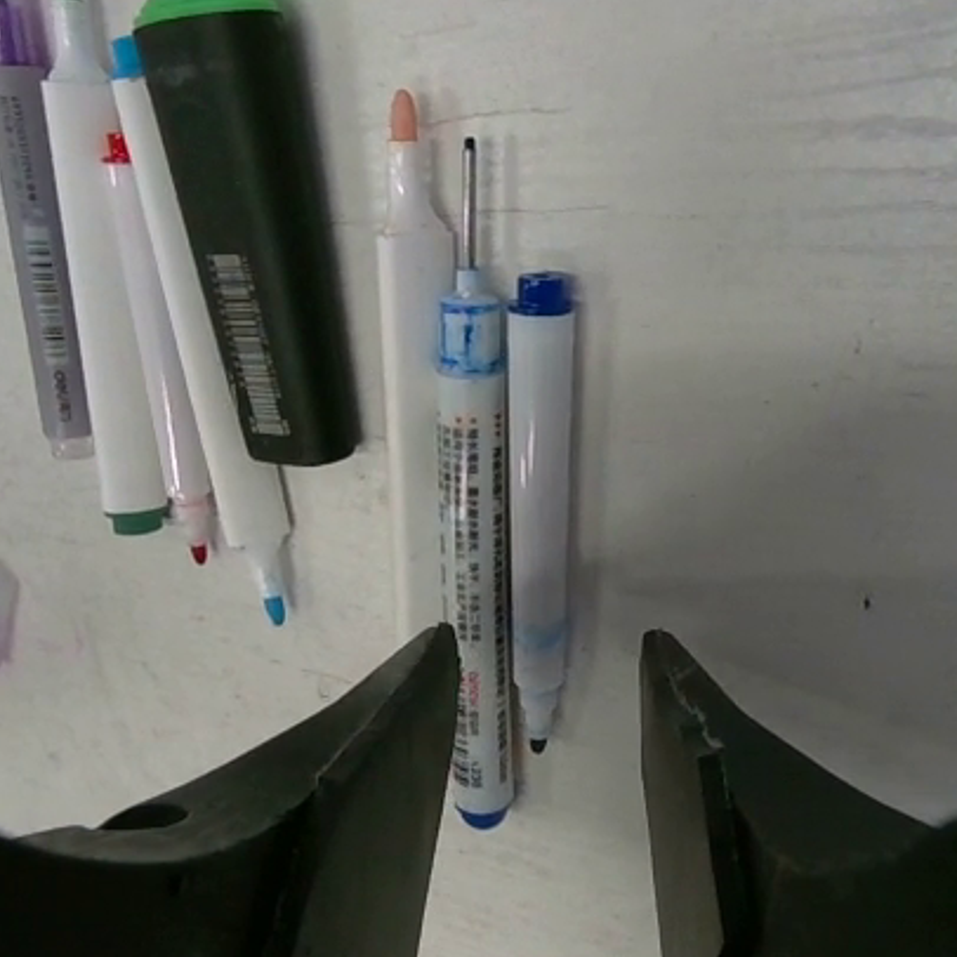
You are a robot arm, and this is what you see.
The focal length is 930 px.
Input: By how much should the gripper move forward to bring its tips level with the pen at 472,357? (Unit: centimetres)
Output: Ignoring sideways offset, the pen at 472,357 is ahead of the fingertips along the gripper's axis by 3.3cm.
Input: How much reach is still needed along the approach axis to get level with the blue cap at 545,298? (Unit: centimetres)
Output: Counting only the direction the gripper points, the blue cap at 545,298 is ahead of the jaw tips by 3.6cm.
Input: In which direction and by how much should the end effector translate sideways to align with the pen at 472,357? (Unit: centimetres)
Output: The left/right displacement of the pen at 472,357 relative to the tool tip is 1.2cm to the left.
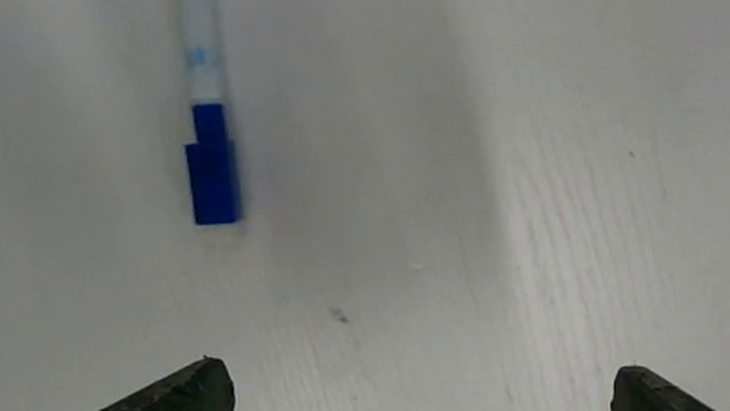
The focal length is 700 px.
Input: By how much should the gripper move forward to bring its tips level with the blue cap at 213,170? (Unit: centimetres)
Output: Ignoring sideways offset, the blue cap at 213,170 is ahead of the fingertips along the gripper's axis by 7.2cm.
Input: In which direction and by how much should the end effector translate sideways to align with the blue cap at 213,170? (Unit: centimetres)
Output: The left/right displacement of the blue cap at 213,170 relative to the tool tip is 6.1cm to the left.
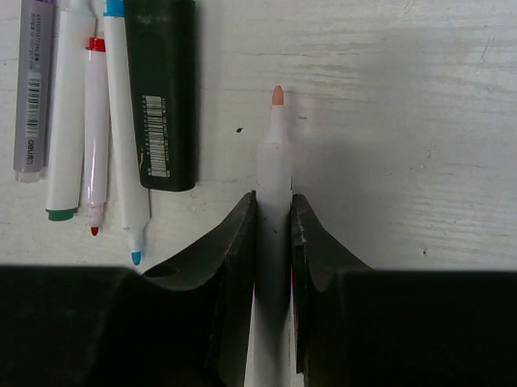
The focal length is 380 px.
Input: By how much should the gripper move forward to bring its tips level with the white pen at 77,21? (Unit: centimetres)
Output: Ignoring sideways offset, the white pen at 77,21 is ahead of the fingertips along the gripper's axis by 5.6cm.
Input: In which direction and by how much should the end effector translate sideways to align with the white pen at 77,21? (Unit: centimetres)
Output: The left/right displacement of the white pen at 77,21 relative to the tool tip is 8.0cm to the left.
